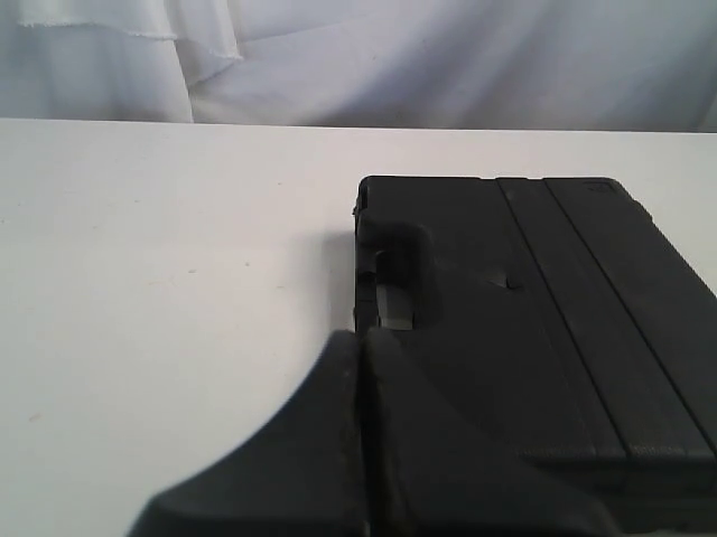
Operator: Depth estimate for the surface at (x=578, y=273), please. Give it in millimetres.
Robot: 338
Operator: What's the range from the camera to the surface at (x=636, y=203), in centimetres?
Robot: 41.4
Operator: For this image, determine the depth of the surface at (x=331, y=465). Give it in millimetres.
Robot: 65
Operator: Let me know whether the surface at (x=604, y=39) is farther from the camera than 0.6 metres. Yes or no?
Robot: yes
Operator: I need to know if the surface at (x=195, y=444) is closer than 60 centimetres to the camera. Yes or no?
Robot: yes
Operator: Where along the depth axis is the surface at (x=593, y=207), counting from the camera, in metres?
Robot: 0.406
